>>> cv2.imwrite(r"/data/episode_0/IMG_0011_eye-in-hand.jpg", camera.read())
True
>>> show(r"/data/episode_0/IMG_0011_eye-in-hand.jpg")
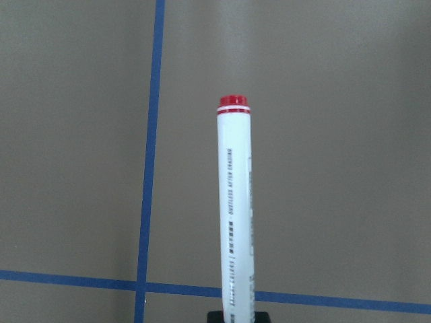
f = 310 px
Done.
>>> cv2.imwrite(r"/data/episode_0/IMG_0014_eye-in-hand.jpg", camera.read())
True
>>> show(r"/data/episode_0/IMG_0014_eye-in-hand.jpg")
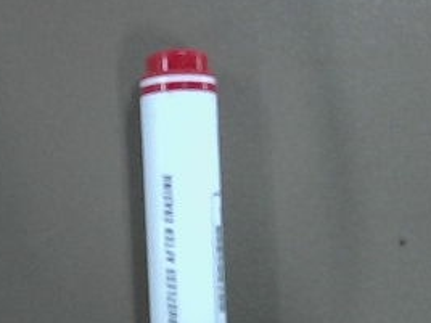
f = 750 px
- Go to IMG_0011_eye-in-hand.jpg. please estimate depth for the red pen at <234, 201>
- Around 0.126 m
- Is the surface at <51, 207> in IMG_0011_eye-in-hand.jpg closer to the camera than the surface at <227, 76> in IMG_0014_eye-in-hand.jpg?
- Nope
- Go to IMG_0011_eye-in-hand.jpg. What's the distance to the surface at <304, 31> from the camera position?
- Around 0.332 m
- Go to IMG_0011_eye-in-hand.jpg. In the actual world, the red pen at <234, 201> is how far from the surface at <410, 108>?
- Around 0.288 m
